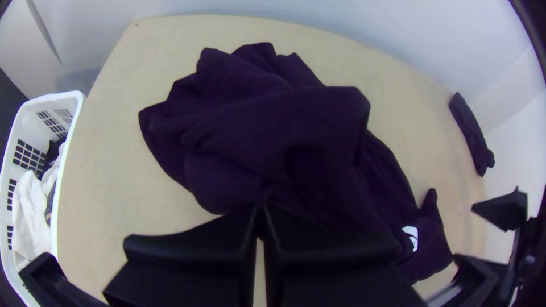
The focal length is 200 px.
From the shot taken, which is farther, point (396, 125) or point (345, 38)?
point (345, 38)

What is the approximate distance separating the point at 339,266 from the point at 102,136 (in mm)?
339

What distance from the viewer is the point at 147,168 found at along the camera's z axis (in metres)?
0.234

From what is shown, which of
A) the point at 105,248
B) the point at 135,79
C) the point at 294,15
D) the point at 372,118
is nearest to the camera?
the point at 105,248

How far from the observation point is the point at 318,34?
1.225 ft

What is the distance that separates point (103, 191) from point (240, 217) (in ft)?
0.839

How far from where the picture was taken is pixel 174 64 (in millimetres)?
294

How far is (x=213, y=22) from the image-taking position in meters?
0.345

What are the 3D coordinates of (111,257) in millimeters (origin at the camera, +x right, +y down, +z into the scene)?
(-204, 138, 186)

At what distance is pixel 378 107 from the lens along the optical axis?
326 millimetres

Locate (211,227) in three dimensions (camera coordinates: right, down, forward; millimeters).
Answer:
(-17, 24, 63)

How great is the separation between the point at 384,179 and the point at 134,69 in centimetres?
47.0

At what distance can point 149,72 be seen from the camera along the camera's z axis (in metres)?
0.283

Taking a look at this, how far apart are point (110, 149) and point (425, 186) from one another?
0.566 meters

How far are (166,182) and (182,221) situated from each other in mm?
54

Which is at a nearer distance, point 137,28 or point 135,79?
point 135,79

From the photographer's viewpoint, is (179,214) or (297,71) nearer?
(179,214)

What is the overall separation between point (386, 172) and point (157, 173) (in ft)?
1.117

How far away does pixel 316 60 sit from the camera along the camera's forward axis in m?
0.339

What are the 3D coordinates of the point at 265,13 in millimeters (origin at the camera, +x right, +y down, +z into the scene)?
(14, -338, 371)

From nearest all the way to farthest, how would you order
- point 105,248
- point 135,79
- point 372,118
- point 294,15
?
point 105,248 → point 135,79 → point 372,118 → point 294,15

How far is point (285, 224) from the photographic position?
6.6 centimetres

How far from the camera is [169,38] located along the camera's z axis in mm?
316
